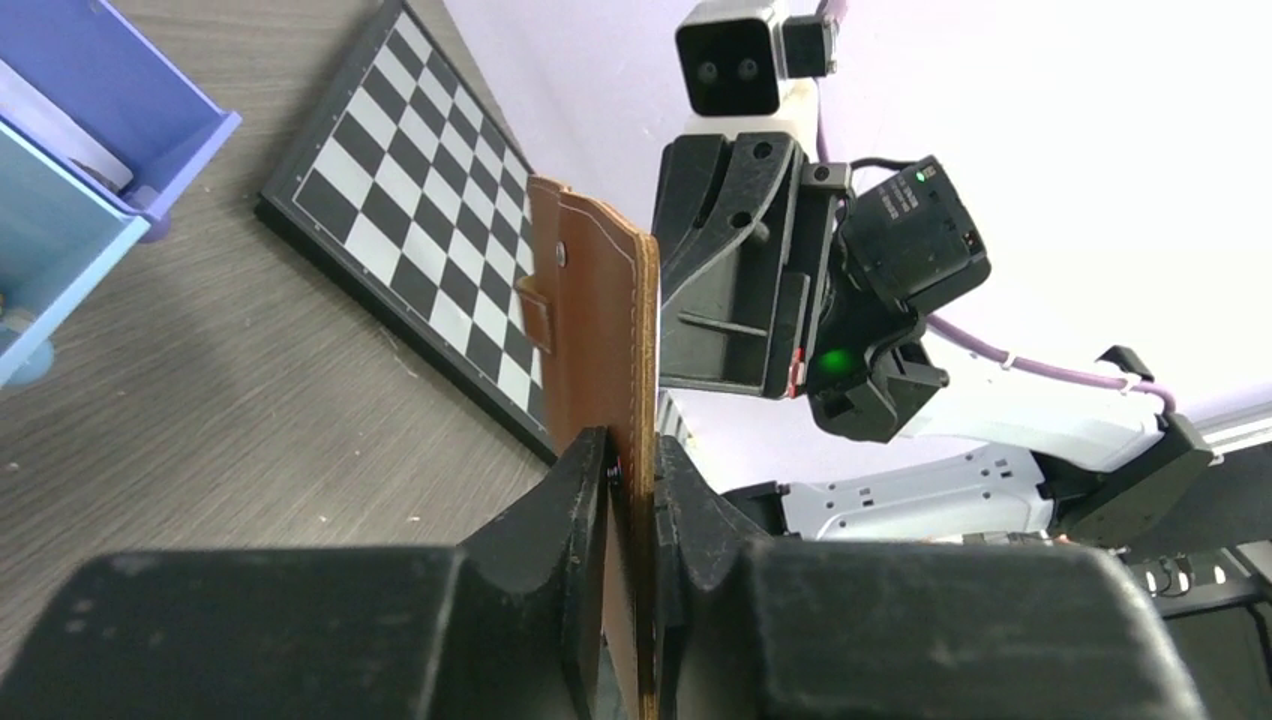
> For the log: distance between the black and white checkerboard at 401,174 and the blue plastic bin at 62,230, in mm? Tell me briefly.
Just about 263 mm.
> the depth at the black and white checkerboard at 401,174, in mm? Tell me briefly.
Looks like 450 mm.
